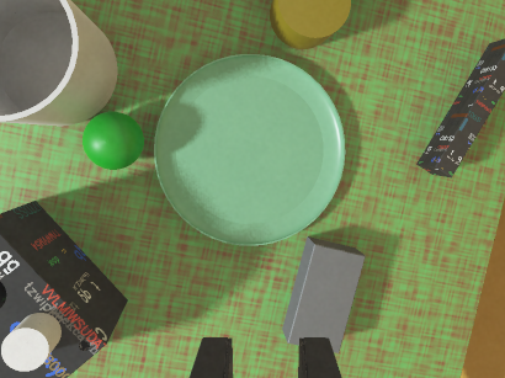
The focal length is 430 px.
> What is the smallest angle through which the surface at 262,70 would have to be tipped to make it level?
about 17°
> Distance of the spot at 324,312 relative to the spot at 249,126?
about 6.3 in
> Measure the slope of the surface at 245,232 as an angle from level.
about 20°
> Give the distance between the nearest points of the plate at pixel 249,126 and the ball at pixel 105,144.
about 0.3 in
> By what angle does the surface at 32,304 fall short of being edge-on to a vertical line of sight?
about 90°
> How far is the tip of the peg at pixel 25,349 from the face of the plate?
about 0.8 in
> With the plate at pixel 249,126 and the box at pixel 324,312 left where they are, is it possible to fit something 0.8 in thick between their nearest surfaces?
no
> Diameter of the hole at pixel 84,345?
about 0.3 in
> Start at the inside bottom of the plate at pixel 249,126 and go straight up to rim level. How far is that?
about 0.3 in
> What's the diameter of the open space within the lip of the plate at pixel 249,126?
about 5.9 in
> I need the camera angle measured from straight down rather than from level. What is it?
about 9°
